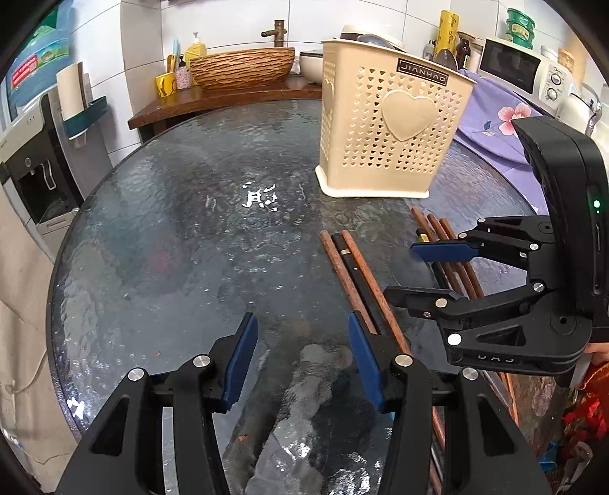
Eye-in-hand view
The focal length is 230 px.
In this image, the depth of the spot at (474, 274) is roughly 17 centimeters.
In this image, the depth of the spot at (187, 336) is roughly 14 centimeters.
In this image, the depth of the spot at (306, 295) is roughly 17 centimeters.
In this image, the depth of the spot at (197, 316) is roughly 15 centimeters.
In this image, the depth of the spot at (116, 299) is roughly 15 centimeters.
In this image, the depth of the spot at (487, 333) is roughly 8 centimeters.
